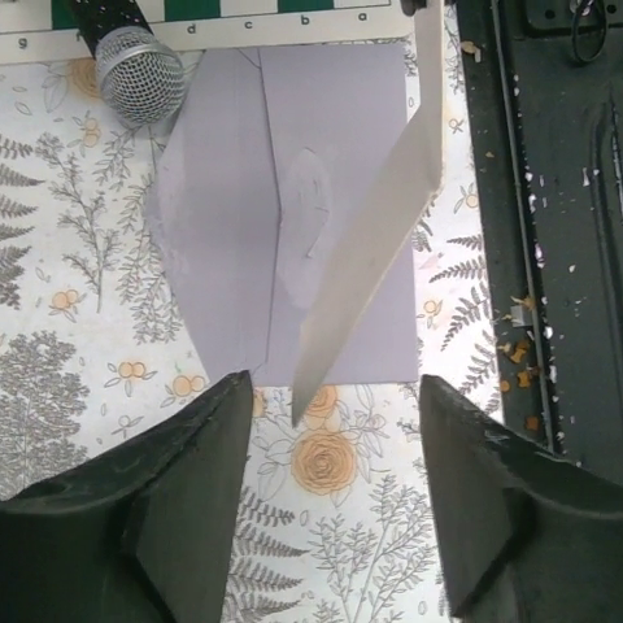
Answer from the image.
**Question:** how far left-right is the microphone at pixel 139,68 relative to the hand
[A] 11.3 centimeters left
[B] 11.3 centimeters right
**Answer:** A

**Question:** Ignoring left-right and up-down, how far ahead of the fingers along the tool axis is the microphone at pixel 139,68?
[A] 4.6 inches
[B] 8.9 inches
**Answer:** B

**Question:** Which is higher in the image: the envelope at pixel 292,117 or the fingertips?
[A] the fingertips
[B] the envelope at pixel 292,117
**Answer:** B

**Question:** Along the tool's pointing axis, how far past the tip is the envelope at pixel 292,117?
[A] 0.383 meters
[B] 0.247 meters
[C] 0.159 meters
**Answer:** B

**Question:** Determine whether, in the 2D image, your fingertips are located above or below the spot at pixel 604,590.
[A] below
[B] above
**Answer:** B

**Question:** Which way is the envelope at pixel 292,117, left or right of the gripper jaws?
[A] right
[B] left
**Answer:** B

